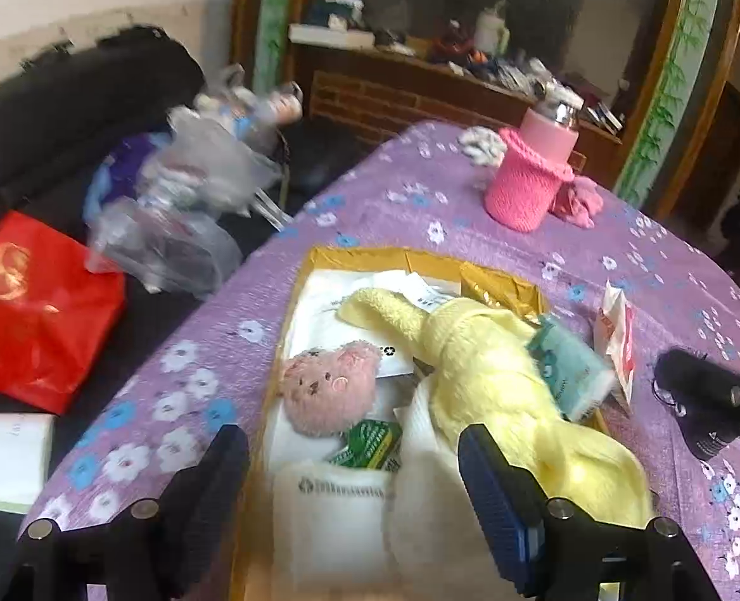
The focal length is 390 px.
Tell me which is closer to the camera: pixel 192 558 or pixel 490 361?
pixel 192 558

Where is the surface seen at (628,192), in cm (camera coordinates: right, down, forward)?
(102.7, -44.4, 126.5)

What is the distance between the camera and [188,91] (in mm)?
1075

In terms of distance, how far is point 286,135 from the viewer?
118.0 centimetres

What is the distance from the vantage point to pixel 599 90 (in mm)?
1113

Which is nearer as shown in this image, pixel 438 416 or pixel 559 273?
pixel 438 416

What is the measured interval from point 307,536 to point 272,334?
14.9 cm

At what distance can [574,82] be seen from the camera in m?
1.131

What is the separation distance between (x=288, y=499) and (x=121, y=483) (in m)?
0.100

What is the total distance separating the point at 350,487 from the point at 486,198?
0.421 meters

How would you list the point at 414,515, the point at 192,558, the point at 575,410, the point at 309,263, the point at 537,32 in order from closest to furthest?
the point at 192,558, the point at 414,515, the point at 575,410, the point at 309,263, the point at 537,32

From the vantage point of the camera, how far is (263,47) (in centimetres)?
133.5

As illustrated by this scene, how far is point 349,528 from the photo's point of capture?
0.428 feet

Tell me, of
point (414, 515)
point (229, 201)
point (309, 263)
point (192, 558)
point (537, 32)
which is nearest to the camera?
point (192, 558)

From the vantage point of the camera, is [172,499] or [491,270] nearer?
[172,499]

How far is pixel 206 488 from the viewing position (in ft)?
0.254

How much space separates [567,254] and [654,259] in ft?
0.848

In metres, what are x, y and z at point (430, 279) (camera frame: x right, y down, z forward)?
(0.046, -0.016, 0.296)

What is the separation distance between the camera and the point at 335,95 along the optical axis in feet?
4.141

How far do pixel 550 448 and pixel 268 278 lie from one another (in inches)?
9.08

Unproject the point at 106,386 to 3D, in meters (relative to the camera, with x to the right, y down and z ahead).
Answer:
(-0.411, 0.128, 0.499)

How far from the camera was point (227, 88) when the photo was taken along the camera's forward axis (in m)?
1.066

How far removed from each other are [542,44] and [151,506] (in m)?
1.579
